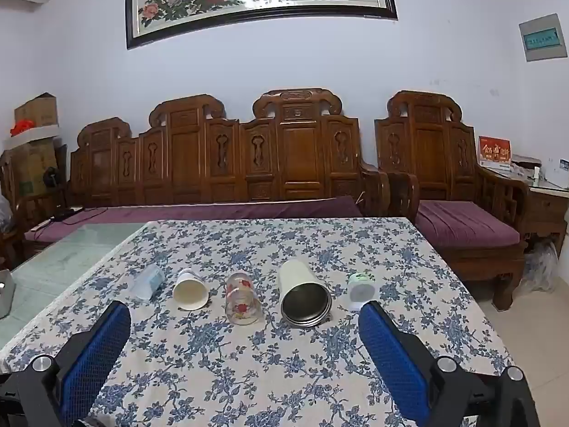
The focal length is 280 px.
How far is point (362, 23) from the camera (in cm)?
127.6
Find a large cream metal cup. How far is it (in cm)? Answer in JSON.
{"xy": [305, 300], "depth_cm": 49.1}
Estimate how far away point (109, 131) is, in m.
1.833
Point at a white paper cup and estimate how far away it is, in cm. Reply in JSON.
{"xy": [189, 292], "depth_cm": 54.9}
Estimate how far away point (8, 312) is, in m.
0.536
